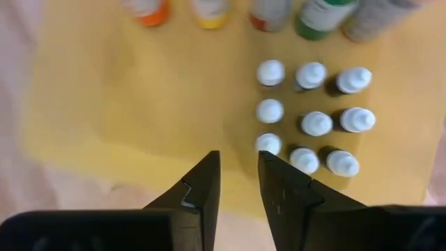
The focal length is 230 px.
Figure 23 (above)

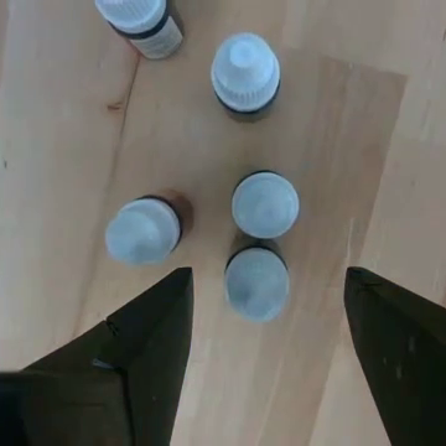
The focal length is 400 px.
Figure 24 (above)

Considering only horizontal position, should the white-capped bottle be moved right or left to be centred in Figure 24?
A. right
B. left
A
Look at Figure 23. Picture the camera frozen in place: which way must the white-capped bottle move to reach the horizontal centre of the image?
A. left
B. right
A
